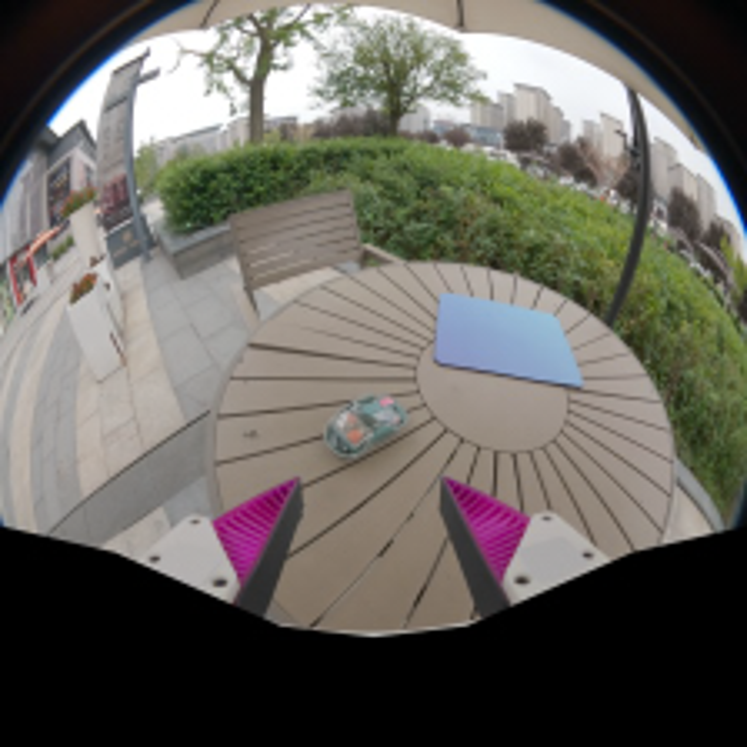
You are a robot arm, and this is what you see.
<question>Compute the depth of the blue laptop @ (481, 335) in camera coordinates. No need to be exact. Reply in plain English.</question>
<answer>The depth is 470 millimeters.</answer>
